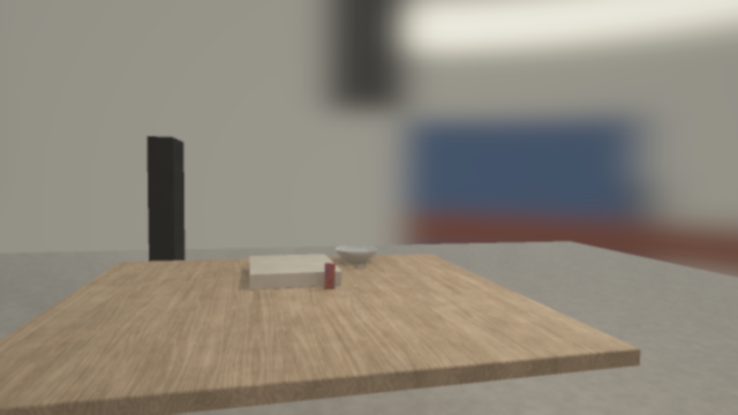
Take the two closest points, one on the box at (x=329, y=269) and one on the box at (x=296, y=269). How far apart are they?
18 mm
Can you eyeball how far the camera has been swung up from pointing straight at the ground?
86 deg
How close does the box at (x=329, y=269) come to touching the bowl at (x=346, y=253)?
289 mm
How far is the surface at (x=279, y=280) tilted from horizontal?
90 deg
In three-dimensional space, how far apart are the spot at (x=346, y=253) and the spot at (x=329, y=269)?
305 mm
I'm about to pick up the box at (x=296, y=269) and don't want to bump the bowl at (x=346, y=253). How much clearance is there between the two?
56 mm
